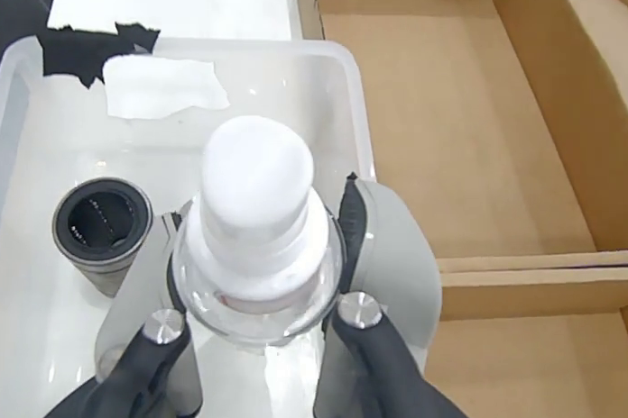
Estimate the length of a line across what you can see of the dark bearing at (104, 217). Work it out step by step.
Actual size ~ 5.2 cm
Opposite edges: (76, 267), (125, 181)
Size in the image = sqrt((125 - 76)**2 + (267 - 181)**2) = 99 px
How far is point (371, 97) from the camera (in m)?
0.361
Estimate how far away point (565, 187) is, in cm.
33.6
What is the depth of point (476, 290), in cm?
23.5
